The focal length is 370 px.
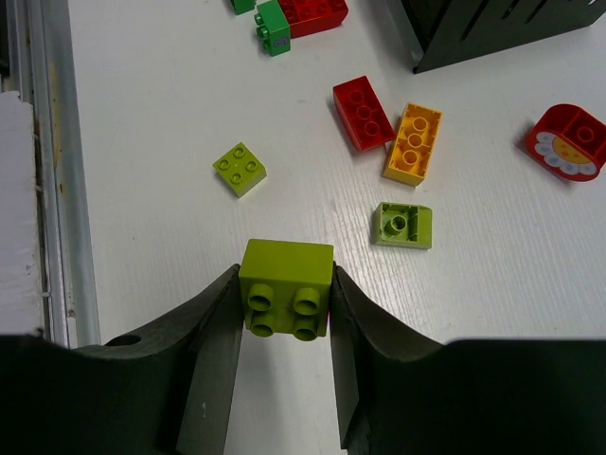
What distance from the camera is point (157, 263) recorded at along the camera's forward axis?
30.9 cm

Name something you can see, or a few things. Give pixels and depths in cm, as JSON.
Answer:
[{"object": "dark green brick", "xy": [273, 27], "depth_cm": 32.3}, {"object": "yellow-green brick", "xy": [286, 279], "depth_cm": 12.5}, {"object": "yellow-green square", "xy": [239, 170], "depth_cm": 30.7}, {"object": "orange-yellow brick", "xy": [414, 142], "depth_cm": 32.2}, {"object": "red brick", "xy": [362, 113], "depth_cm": 32.2}]

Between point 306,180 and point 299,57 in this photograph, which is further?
point 299,57

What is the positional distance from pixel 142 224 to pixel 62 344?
0.120 metres

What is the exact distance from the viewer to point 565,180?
0.330 m

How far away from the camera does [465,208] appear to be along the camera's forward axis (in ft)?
1.060

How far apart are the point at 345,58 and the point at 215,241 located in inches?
8.32

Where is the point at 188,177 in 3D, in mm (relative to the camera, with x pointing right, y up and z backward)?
(-101, 49, -325)

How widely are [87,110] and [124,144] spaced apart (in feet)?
0.166

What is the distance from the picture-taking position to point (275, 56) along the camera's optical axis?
352 millimetres

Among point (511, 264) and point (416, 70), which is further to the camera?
point (416, 70)

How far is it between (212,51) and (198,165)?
0.116 m

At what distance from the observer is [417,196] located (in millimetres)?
325

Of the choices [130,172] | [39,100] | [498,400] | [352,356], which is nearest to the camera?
[498,400]

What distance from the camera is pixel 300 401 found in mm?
289

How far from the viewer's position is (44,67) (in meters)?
0.363

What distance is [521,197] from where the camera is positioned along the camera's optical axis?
12.84 inches

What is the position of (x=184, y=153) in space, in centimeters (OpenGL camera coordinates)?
(-10.6, 7.1, -33.0)
